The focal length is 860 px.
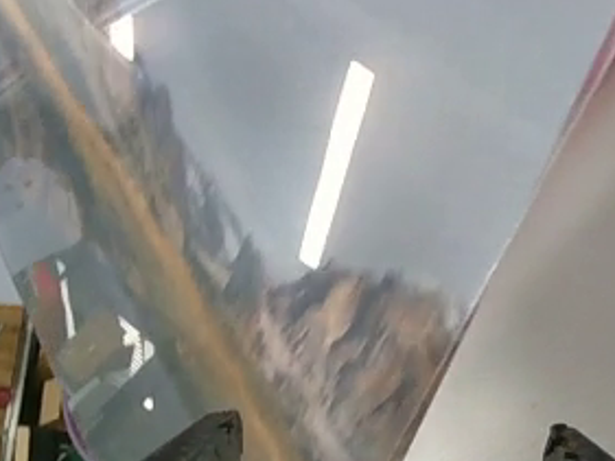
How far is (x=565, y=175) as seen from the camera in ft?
1.23

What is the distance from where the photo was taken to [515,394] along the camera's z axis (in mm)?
372

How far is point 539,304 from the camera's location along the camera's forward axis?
1.212ft

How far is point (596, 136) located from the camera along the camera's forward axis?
0.36 meters

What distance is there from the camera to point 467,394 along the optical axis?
0.41 metres

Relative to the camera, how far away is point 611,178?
1.119 ft

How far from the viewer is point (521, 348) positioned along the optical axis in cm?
37.5

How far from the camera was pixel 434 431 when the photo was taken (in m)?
0.43

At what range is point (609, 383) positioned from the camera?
1.024 ft
